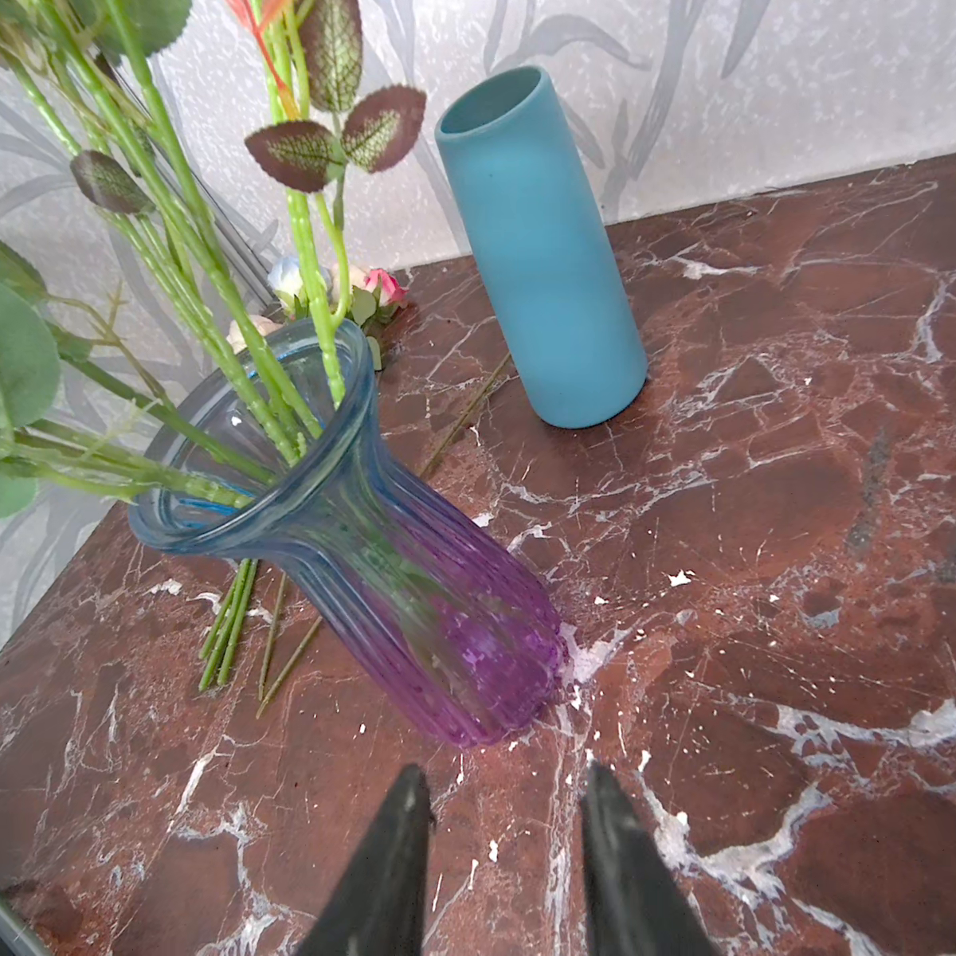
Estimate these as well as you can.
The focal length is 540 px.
If a second camera were placed far out along the first camera's view direction, facing back at it, which object would it see as more distant, the vase located at (318, 519) or the blue cylinder located at (525, 201)?
(A) the vase
(B) the blue cylinder

(A) the vase

To slide the vase located at (318, 519) toward the centre of the photo, which side of it should you push on, right or left?
(A) left
(B) right

(A) left

To help a person at the camera spot the blue cylinder located at (525, 201), should I tell them it's left or right of the vase located at (318, 519)?
(A) right
(B) left

(A) right

If the blue cylinder located at (525, 201) and the vase located at (318, 519) were slid sideways until both sat on one line of sight from the camera, which would be hidden behind the other, the blue cylinder located at (525, 201) or the vase located at (318, 519)?
(A) the blue cylinder
(B) the vase

(A) the blue cylinder

